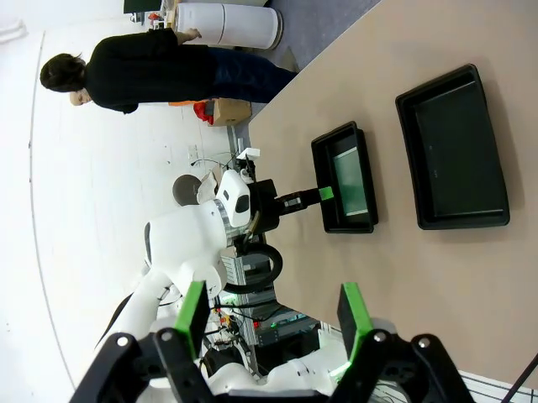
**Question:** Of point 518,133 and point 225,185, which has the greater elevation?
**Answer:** point 225,185

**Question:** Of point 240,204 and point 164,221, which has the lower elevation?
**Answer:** point 240,204

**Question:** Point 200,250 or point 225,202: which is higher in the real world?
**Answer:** point 200,250

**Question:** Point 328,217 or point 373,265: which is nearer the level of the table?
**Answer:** point 373,265

